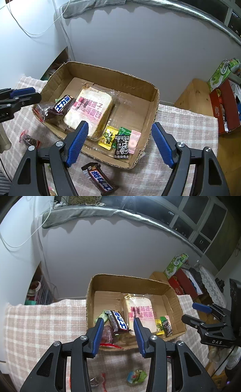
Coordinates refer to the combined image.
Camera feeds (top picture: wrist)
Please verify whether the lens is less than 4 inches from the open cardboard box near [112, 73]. Nope
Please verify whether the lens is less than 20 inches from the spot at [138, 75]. Nope
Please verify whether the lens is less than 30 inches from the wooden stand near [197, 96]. Yep
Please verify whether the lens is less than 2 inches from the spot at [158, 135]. Nope
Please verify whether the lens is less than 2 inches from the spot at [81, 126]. Nope
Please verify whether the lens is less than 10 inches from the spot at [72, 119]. Yep
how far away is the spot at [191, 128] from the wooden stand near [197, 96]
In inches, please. 18.3 inches
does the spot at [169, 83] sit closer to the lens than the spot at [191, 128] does Nope
